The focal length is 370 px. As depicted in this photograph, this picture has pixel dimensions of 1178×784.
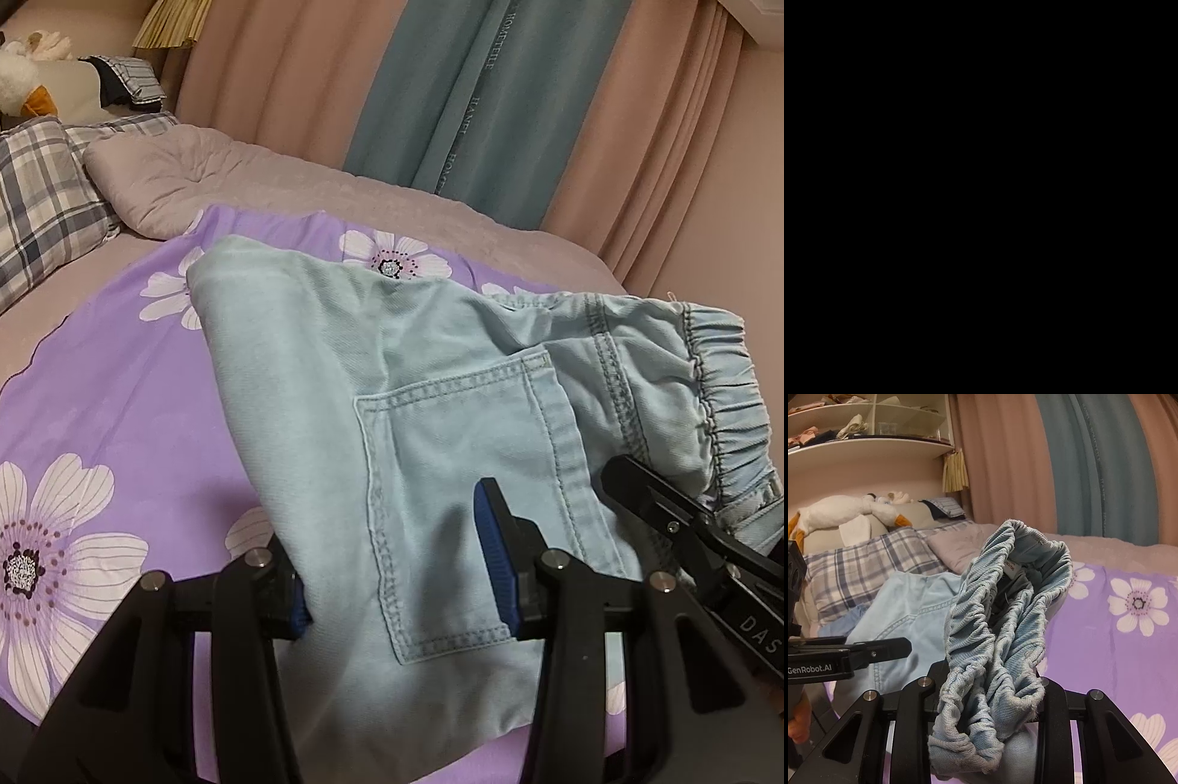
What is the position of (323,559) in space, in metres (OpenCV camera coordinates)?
(-0.017, 0.041, 0.083)

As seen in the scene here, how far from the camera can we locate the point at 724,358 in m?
0.11

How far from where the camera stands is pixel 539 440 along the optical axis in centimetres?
13.5

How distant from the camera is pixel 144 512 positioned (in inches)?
9.83

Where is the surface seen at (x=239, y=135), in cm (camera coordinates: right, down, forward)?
(-61.0, -99.2, 109.6)

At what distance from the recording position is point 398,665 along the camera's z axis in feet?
0.31

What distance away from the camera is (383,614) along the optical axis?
0.10 metres

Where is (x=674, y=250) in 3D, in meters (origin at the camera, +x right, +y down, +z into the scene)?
(1.326, -0.681, 1.278)

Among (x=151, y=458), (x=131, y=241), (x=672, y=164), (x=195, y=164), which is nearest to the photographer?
(x=151, y=458)

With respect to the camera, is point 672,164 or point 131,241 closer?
point 131,241

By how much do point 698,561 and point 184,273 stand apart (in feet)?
2.32

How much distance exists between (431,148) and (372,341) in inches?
53.51

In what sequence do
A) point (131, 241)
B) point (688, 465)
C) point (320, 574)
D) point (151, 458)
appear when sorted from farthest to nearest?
1. point (131, 241)
2. point (151, 458)
3. point (688, 465)
4. point (320, 574)

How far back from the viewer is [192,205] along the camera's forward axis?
61.5 cm

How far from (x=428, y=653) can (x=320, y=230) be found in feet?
2.28

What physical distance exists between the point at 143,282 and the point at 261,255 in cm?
52.4

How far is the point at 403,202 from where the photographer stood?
106.4cm

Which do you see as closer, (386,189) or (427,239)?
(427,239)

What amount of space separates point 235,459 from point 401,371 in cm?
25.1

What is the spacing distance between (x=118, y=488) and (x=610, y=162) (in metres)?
1.75

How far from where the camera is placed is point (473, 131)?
3.647 ft

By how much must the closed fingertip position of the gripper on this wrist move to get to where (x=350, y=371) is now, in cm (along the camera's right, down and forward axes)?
(-2.3, -4.3, 0.1)

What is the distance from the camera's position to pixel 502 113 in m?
1.04

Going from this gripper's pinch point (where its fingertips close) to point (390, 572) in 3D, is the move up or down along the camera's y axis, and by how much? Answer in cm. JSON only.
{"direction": "down", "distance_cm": 2.2}

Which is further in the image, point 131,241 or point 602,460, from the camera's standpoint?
point 131,241

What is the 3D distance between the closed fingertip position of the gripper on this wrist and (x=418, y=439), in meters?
0.02

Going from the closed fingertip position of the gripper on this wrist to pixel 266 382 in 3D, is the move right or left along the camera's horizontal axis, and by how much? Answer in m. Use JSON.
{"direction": "left", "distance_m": 0.043}
